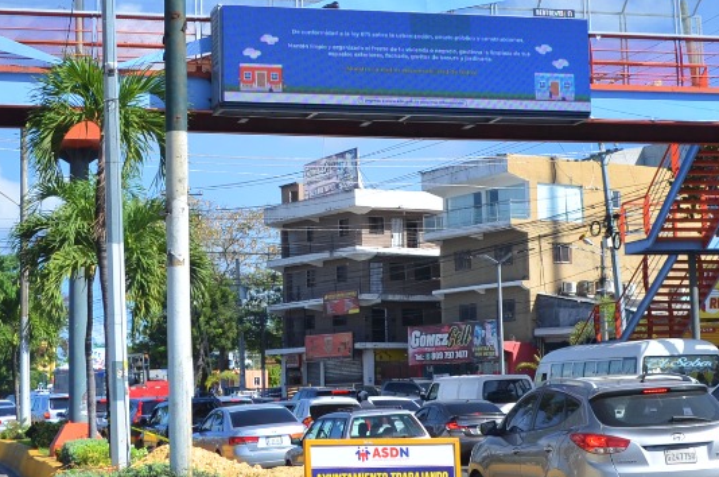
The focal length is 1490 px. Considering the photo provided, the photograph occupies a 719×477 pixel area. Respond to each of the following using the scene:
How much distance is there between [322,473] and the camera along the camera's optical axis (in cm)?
1144

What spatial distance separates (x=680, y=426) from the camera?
1472 centimetres

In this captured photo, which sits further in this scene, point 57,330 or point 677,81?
point 57,330

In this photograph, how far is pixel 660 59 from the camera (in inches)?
1237

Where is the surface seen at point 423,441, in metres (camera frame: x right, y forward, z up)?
(0.50, 11.66, -1.58)

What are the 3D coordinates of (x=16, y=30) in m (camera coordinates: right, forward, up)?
(-6.57, 28.38, 3.99)

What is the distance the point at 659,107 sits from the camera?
3061 centimetres

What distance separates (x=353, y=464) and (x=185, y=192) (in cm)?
293

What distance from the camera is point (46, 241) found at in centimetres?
2292

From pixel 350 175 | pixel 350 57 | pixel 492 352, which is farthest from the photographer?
pixel 350 175

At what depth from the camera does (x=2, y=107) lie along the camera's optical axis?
2791 centimetres

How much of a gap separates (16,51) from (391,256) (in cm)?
4555

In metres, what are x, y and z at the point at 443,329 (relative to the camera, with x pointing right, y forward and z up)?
(3.66, 65.08, -3.96)

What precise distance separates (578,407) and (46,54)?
16.2 meters

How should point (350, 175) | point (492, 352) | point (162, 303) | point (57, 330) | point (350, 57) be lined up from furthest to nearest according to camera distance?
point (350, 175) > point (492, 352) > point (57, 330) > point (350, 57) > point (162, 303)

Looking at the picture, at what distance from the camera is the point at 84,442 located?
21833 mm

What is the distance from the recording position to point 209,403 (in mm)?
40561

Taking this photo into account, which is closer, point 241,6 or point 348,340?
point 241,6

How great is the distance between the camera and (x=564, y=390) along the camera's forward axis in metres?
15.6

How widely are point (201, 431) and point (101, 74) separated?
986cm

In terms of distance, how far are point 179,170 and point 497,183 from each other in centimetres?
5674

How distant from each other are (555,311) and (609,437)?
49032 mm

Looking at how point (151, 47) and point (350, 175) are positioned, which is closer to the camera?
point (151, 47)
